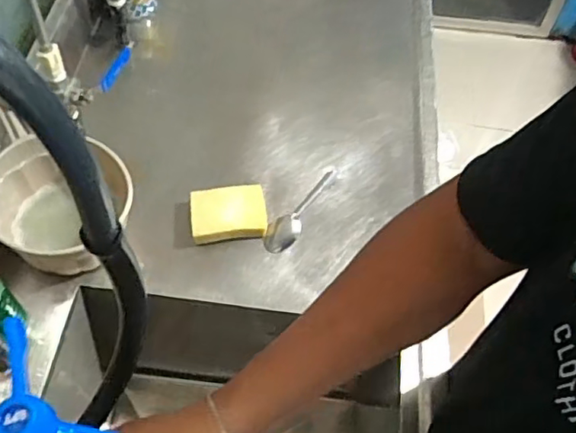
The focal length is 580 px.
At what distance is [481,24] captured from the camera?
7.180 ft

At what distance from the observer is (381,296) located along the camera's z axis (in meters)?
0.45

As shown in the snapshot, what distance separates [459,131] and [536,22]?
482 mm

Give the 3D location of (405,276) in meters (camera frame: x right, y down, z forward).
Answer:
(0.091, 0.046, 0.451)

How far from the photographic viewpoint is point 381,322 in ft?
1.48

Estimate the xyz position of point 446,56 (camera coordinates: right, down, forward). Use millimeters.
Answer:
(611, -617, 2240)

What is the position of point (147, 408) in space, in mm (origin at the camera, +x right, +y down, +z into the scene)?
(-252, 343, 1043)

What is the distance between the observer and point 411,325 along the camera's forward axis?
1.528 feet

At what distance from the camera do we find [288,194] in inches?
33.71

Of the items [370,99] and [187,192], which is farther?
[370,99]

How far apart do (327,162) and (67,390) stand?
562 mm

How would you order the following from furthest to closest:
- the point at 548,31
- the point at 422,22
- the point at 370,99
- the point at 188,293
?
1. the point at 548,31
2. the point at 422,22
3. the point at 370,99
4. the point at 188,293

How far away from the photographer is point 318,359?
0.44 meters

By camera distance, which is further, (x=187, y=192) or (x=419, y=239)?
(x=187, y=192)

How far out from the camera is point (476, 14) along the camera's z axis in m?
2.19

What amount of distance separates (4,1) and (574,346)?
88.3cm

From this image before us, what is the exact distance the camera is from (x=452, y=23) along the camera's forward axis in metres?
2.21

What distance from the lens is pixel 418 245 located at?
45.5 centimetres

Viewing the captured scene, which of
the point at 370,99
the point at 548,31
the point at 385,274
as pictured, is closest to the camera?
the point at 385,274

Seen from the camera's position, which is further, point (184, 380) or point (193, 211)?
point (184, 380)

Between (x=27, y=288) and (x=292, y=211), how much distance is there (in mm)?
365

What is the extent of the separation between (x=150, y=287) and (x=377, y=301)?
0.40 m

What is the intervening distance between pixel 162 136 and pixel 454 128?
1501 millimetres
